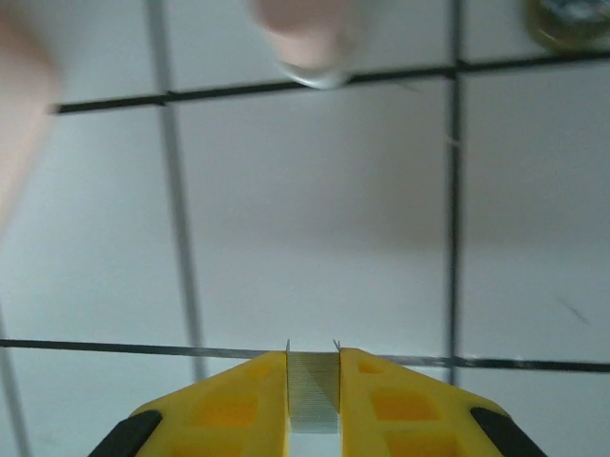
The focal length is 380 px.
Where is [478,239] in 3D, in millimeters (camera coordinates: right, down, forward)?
(59, 2, 126)

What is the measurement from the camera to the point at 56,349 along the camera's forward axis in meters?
0.17

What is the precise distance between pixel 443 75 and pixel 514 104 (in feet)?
0.08

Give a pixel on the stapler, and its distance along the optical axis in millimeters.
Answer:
(310, 43), 88 millimeters

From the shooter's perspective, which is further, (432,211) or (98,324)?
(98,324)

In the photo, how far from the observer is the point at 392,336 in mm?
139

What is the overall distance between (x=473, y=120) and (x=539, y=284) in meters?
0.06

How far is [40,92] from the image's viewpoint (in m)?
0.14

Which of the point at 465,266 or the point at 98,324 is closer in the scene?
the point at 465,266

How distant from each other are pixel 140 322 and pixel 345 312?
0.284 feet

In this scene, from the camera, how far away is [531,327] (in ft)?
0.42

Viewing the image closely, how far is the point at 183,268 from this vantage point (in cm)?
14.9

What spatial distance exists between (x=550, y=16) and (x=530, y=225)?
0.06 m

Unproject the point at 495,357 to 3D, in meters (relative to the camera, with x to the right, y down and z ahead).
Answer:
(0.068, 0.045, 0.133)

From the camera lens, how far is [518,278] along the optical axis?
126 millimetres

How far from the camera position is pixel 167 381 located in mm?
161

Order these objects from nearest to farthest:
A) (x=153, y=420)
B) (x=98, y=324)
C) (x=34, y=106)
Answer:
(x=153, y=420), (x=34, y=106), (x=98, y=324)

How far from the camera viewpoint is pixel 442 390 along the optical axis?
68mm
